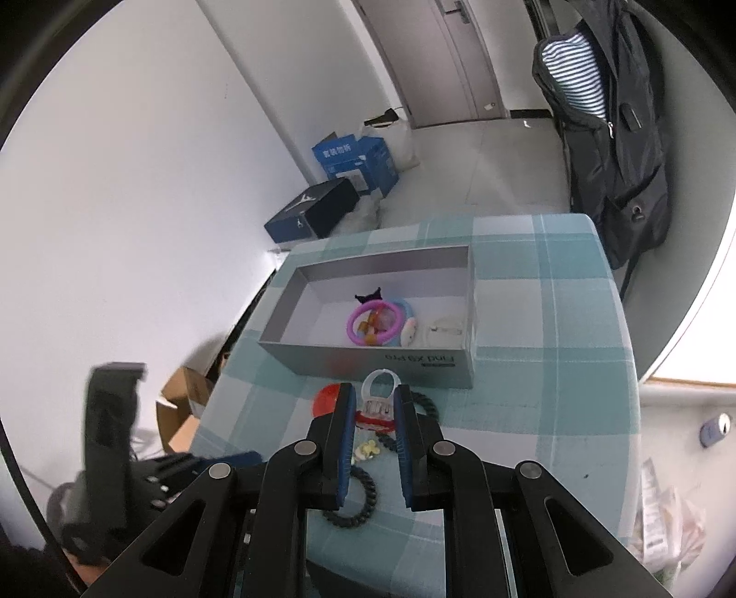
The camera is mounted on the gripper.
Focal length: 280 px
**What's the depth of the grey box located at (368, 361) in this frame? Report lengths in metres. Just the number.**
0.209

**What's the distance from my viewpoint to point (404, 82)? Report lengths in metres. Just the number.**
1.752

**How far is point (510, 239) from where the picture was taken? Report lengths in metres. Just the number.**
0.283

